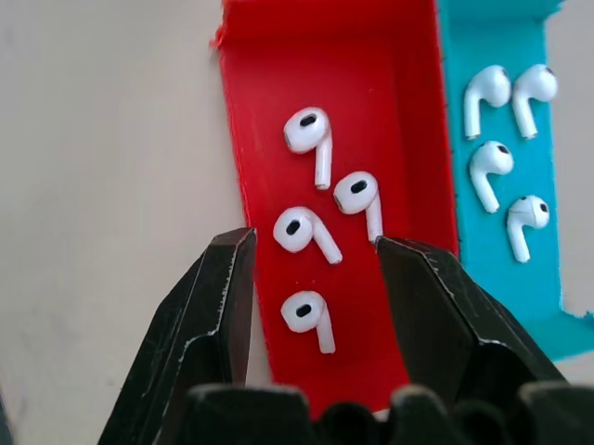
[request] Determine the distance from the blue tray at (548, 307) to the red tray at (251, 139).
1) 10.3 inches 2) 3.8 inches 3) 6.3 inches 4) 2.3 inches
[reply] 3) 6.3 inches
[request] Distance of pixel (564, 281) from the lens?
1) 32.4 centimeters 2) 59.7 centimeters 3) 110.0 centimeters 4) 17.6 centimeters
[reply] 4) 17.6 centimeters
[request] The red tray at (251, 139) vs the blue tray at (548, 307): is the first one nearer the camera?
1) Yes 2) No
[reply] 1) Yes
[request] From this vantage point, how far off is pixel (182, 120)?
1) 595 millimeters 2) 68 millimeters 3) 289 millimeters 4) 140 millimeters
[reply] 4) 140 millimeters
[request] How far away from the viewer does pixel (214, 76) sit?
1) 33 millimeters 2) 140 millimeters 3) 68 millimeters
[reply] 2) 140 millimeters
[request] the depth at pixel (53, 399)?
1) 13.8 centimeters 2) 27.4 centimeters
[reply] 1) 13.8 centimeters
